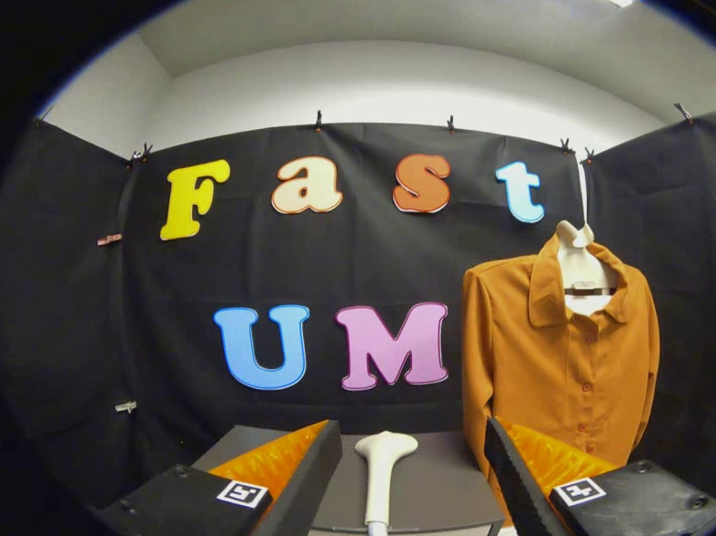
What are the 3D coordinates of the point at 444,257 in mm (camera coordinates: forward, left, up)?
(943, -279, 42)

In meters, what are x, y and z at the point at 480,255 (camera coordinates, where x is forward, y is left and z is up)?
(0.953, -0.414, 0.055)

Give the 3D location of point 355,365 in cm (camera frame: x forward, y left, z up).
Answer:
(88.9, 1.7, -34.8)

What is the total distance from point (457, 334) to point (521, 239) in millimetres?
475

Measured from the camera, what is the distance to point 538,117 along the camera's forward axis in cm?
107.4

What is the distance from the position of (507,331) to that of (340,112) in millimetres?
1079

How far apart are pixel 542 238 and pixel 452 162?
18.92 inches

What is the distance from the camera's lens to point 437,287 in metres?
0.925

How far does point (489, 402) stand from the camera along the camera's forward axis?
1.211 ft

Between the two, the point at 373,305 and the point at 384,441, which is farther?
the point at 373,305

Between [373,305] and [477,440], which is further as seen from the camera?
[373,305]

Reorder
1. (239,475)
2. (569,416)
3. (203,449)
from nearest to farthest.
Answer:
1. (239,475)
2. (569,416)
3. (203,449)

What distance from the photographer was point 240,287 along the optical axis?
0.894 metres

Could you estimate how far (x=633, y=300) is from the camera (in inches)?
13.90

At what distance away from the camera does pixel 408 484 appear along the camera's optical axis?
0.347 metres

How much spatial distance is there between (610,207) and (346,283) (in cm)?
111.9

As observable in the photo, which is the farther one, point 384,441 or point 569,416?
point 384,441

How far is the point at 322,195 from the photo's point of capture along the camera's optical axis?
94.7 centimetres

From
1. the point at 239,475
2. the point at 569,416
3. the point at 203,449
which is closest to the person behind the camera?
the point at 239,475

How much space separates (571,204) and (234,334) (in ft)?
4.671

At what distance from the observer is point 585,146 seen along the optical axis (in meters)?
1.057

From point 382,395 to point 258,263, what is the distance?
62.5cm

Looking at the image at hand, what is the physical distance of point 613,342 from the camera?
1.146 feet
